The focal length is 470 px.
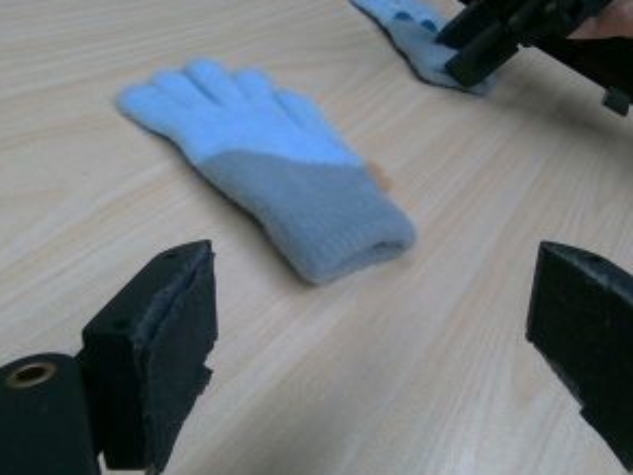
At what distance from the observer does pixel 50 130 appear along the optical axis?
0.183 m

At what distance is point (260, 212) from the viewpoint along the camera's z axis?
168 mm

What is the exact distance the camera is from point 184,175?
0.187 m

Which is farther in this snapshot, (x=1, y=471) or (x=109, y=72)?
(x=109, y=72)

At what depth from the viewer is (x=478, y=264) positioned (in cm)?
20.2

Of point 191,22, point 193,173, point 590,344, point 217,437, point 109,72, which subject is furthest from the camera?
point 191,22

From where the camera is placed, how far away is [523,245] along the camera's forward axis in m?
0.220

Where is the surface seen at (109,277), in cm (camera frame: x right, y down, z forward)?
(-6.5, 1.3, 14.9)

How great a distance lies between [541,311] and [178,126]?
0.155 metres

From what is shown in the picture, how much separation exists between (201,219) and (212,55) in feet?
0.385

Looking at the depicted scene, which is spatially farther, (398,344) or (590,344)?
(398,344)

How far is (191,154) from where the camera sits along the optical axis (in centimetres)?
18.6

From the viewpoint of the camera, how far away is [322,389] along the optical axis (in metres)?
0.144

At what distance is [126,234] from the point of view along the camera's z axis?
16.1 cm

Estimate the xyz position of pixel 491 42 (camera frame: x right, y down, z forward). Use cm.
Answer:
(10.5, -11.7, 27.7)

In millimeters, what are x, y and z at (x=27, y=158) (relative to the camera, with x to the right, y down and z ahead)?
(-103, -28, 171)

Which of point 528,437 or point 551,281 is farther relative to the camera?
point 528,437

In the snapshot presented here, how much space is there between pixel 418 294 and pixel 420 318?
0.011 m

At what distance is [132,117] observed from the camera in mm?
199

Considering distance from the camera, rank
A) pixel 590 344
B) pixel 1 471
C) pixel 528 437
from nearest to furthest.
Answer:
1. pixel 1 471
2. pixel 590 344
3. pixel 528 437

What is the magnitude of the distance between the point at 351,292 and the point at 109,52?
16.3 cm

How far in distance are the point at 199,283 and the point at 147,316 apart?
0.019 metres

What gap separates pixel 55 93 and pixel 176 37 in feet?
0.261
